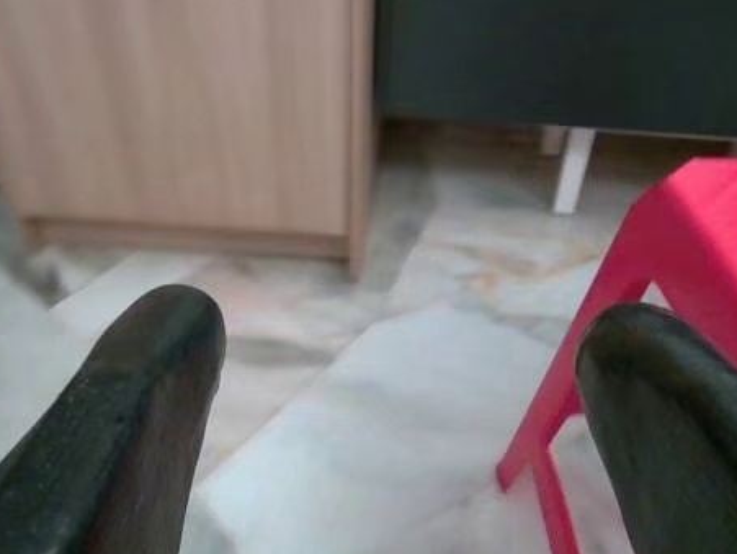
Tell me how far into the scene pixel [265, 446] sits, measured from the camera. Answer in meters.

0.81 m

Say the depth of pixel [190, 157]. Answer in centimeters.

96 cm

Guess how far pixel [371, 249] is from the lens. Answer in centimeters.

115 cm

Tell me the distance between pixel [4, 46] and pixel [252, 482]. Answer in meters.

0.66 m

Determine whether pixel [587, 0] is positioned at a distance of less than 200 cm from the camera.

yes

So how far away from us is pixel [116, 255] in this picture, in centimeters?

110 cm

